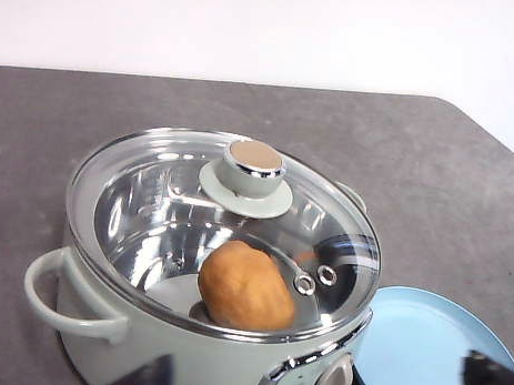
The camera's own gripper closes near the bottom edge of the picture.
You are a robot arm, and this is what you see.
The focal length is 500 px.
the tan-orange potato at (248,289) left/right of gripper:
left
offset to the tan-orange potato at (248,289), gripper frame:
0.055 m to the left, 0.080 m down, 0.241 m forward
